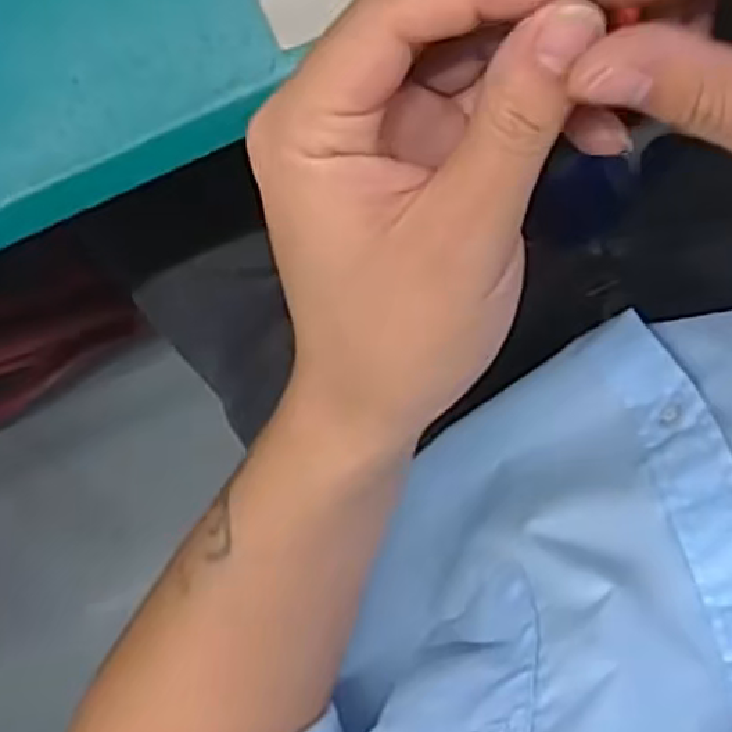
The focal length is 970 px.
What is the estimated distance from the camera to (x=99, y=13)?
30.0 cm

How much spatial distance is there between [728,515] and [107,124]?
0.249 m

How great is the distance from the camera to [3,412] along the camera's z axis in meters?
0.973

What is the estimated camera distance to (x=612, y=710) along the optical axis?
293 mm

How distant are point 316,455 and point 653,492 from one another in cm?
14.9

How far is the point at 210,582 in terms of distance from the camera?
0.314 metres

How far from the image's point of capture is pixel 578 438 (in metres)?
0.399

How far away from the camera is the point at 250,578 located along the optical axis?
0.304 metres

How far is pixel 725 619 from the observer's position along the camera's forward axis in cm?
31.7

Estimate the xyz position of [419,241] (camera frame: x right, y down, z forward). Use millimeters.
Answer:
(13, -29, 223)

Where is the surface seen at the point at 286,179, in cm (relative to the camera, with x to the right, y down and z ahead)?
(-1.8, -4.4, 22.7)

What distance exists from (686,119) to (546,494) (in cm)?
20.8

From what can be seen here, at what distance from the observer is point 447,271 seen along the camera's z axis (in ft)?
0.739

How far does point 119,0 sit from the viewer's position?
0.297m

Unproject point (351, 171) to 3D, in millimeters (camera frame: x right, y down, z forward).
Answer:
(-3, -46, 225)

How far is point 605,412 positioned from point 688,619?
0.098m

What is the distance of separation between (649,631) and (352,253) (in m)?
0.172
